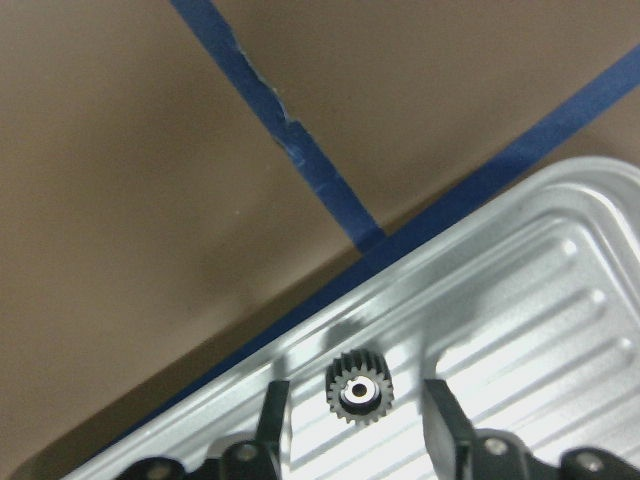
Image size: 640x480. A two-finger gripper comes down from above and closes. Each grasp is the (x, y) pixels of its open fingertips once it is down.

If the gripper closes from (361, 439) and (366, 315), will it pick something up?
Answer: Yes

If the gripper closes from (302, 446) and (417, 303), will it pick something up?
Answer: Yes

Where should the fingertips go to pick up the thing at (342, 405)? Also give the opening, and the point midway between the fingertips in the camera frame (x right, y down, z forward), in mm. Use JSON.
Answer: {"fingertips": [[292, 383], [423, 374]], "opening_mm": 43, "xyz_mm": [12, 46, 153]}

